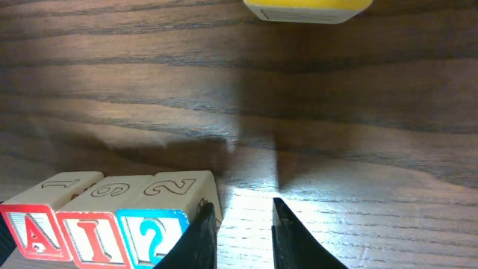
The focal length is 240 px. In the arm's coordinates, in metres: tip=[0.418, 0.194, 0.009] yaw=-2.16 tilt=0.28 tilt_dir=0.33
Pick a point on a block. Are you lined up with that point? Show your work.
Block: pixel (154, 217)
Spot straight below the gripper: (244, 200)
Error right in the picture ≈ -0.028 m
Error up in the picture ≈ 0.006 m, ignoring height (the point only appears below the landing spot because of the viewpoint)
Picture right, in the arm's axes = (cos(yaw), sin(yaw)) = (cos(-2.16), sin(-2.16)) = (-0.556, -0.831)
Picture up, in the arm's axes = (-sin(yaw), cos(yaw)) = (0.831, -0.556)
Move = error right × picture right + error up × picture up = -0.028 × (-0.556, -0.831) + 0.006 × (0.831, -0.556) = (0.021, 0.020) m
New position = tip + move = (0.418, 0.194) + (0.021, 0.020) = (0.439, 0.214) m
Distance to move = √(0.021² + 0.020²) = 0.029 m
Lined up (within 0.02 m)? 0.029 ≥ 0.02, so no
